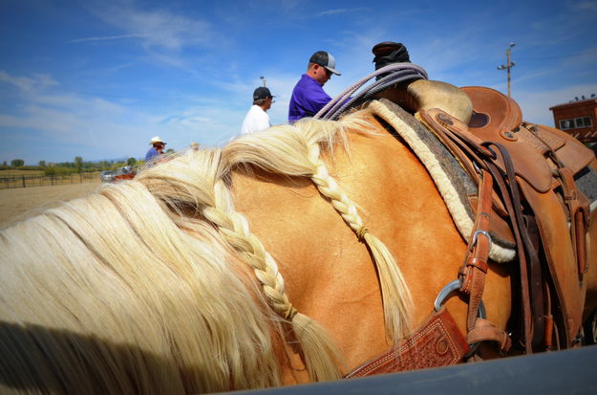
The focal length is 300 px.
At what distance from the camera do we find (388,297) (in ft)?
2.83

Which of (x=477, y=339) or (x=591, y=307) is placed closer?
(x=477, y=339)

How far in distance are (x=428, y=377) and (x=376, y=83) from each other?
1419mm

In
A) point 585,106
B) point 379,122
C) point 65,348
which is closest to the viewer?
point 65,348

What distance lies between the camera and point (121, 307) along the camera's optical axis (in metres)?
0.63

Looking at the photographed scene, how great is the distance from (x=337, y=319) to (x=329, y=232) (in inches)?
9.7

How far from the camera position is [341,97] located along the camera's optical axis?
1471 millimetres

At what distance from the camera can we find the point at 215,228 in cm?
80

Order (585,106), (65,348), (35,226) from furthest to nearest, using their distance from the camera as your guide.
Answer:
(585,106) > (35,226) > (65,348)

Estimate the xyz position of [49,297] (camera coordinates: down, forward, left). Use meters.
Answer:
(0.21, 0.61, 0.51)

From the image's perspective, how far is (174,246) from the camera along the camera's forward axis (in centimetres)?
72

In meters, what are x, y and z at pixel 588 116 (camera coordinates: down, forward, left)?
(-3.03, 11.04, -10.84)

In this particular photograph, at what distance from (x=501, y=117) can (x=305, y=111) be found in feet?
5.33

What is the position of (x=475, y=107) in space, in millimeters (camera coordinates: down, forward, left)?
(-547, 1801, -1076)

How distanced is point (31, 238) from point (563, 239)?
178cm

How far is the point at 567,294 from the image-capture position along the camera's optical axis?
1.21 m

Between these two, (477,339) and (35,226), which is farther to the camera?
(477,339)

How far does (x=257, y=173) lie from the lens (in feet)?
3.09

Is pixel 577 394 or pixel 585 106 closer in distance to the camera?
pixel 577 394

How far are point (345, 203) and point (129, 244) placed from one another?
580 mm

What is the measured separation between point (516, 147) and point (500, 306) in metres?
0.77

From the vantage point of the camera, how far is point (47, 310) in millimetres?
597

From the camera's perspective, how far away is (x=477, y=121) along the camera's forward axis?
1.61 m
